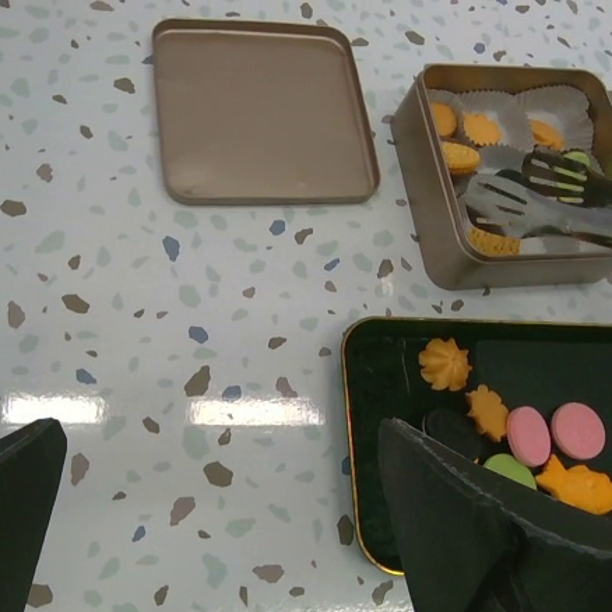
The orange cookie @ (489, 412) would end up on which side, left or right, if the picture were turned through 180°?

left

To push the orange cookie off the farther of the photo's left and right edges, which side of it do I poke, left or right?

right

